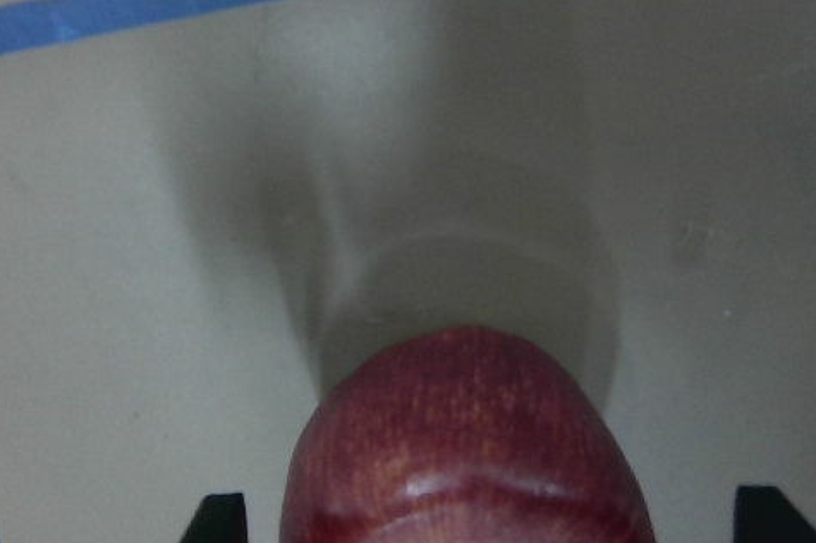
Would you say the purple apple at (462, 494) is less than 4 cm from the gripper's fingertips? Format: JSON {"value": true}
